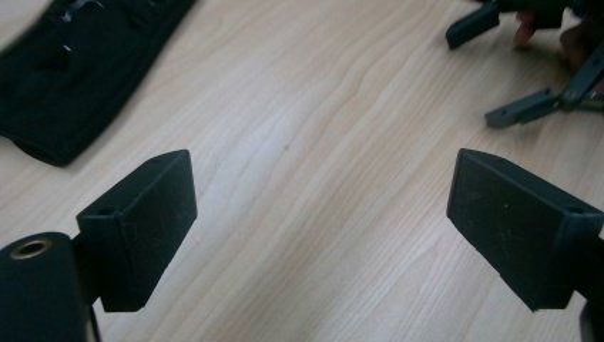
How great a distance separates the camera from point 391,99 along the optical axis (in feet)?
0.784

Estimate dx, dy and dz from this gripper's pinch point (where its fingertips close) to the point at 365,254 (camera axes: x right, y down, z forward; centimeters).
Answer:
(2.8, 4.8, 7.3)

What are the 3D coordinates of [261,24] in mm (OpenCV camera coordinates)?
(-34, -123, 258)

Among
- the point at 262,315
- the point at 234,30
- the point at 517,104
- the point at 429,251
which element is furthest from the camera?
the point at 234,30

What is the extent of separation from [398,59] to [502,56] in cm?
10.2

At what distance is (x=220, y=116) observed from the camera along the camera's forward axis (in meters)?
0.216

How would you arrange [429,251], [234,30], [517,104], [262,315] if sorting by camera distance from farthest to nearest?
[234,30], [517,104], [429,251], [262,315]

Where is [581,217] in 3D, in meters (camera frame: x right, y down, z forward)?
(0.056, 0.009, 0.062)

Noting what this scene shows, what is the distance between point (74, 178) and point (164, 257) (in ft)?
0.494

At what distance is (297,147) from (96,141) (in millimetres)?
130

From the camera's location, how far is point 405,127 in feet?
0.751

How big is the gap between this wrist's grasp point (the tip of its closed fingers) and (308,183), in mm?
90

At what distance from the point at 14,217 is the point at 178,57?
0.145 meters

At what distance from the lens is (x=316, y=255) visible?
18.2 centimetres

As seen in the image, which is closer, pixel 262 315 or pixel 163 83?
pixel 262 315

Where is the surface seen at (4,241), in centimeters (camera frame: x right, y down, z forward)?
(-16.2, 3.8, 16.8)

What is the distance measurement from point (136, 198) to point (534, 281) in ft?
0.300

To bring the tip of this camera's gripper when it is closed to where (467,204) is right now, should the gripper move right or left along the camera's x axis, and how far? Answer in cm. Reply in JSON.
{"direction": "right", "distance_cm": 4.0}

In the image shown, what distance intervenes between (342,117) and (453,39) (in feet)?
0.406

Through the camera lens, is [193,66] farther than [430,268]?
Yes

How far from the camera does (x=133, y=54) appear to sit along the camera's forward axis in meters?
0.219

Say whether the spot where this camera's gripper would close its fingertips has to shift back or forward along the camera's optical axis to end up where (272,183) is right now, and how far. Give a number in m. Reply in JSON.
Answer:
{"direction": "forward", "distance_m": 0.087}

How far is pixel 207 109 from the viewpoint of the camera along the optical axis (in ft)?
0.713

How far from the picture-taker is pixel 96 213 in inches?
2.44

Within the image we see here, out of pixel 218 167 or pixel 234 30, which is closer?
pixel 218 167

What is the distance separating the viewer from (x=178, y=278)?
0.554ft

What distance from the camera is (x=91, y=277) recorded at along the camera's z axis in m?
0.063
